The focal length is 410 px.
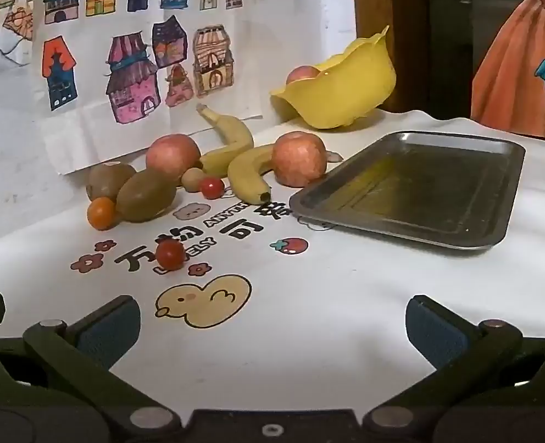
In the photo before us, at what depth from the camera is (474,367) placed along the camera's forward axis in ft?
0.226

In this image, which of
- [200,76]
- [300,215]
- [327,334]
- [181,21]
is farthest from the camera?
[200,76]

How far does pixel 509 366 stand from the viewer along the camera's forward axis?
0.072 m

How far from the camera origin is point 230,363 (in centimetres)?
23.6

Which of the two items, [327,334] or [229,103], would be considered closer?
[327,334]

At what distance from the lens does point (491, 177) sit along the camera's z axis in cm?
43.1

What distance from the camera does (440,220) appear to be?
1.195 ft

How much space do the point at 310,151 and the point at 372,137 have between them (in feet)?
0.717

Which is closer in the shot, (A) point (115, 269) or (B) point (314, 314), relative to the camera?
(B) point (314, 314)

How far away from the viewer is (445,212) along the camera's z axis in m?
0.377

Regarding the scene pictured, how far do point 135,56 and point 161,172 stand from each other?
0.178 meters

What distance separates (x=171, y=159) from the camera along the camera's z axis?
464 millimetres

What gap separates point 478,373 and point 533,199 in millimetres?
399

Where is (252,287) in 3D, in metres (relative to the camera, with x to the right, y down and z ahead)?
(-0.015, 0.049, 0.304)

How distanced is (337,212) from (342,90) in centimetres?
26.6

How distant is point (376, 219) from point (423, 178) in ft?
0.396

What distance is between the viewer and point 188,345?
251mm

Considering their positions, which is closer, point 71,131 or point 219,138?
point 71,131

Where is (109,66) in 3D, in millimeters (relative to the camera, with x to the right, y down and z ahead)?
(-199, -185, 446)

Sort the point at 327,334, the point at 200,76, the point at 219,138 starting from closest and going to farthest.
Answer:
the point at 327,334 < the point at 200,76 < the point at 219,138

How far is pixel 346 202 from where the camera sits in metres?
0.417

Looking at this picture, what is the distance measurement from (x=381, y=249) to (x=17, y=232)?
383 millimetres

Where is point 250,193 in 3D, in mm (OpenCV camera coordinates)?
(-23, -29, 419)
